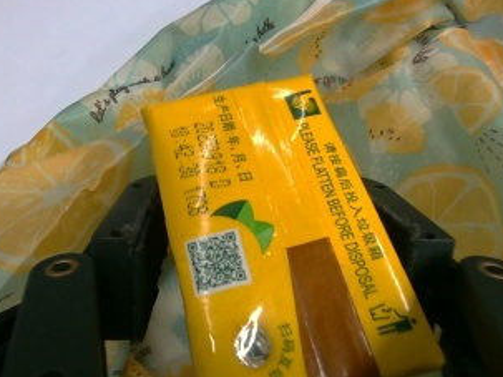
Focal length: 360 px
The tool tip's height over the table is 6.5 cm.
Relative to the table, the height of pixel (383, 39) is 4.6 cm.
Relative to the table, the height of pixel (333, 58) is 3.7 cm.
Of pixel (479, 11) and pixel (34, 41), pixel (479, 11) is higher.
